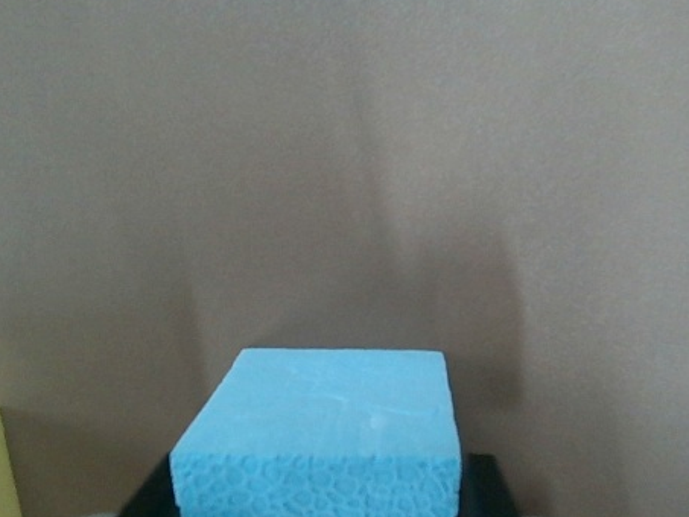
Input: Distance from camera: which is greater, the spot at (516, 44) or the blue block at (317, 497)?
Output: The spot at (516, 44) lies farther out.
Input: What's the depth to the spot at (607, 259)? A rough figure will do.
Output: The depth is 0.16m.
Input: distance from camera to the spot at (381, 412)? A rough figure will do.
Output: Close to 0.13m.
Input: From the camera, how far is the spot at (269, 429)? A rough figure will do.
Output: Roughly 0.12m from the viewpoint.
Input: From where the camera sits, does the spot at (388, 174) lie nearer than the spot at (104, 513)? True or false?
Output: true
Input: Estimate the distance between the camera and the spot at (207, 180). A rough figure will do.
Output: Looks like 0.17m.
